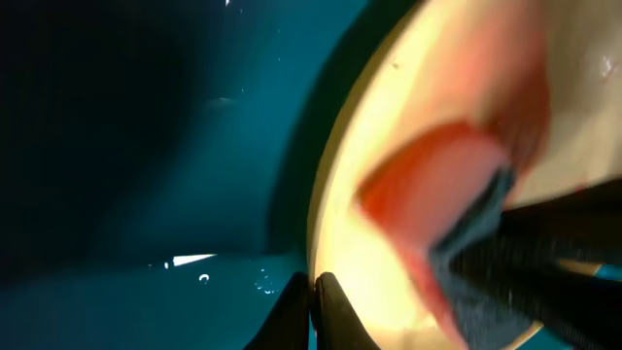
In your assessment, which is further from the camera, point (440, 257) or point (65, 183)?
point (440, 257)

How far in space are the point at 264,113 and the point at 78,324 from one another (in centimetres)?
7.7

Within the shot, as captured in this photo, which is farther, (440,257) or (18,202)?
(440,257)

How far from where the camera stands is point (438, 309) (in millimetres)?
123

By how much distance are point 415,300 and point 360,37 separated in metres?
0.098

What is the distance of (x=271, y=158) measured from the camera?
8.9cm

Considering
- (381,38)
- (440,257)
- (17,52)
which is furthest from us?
(440,257)

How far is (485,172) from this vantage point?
11.1 cm

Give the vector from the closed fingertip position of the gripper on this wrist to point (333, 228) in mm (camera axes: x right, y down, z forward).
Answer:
(8, -17, 6)

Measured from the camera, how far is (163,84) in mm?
72

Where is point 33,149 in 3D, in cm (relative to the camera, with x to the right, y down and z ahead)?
(-6.0, -0.6, 6.7)

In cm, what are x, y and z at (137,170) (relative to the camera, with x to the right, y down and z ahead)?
(-4.3, -0.1, 7.7)

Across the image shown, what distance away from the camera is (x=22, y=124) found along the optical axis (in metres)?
0.065

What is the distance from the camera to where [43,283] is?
78 mm

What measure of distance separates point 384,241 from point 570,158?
9.7cm

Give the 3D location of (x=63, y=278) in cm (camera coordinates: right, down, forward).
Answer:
(-6.3, 2.6, 7.9)

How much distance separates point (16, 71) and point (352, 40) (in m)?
0.076

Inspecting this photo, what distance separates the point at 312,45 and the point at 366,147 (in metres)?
0.035

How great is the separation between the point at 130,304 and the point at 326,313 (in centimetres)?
5.9

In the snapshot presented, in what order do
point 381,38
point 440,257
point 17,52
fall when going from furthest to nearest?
1. point 440,257
2. point 381,38
3. point 17,52

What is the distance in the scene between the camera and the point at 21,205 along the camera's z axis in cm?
7.1

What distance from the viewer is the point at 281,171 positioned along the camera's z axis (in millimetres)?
92

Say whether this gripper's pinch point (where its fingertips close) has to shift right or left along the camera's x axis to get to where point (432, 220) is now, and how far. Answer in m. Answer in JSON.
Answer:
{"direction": "right", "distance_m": 0.042}

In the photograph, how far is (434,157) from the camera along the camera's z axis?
0.107 meters

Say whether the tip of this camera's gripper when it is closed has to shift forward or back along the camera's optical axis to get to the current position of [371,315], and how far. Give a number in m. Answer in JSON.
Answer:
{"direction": "forward", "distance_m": 0.022}

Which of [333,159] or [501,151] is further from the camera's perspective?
[501,151]

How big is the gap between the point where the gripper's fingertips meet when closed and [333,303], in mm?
24
